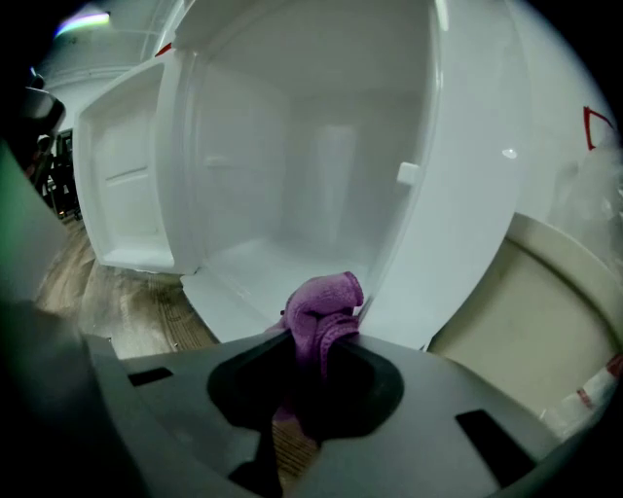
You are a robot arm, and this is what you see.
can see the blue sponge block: False.
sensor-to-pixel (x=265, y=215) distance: 10.1 inches.
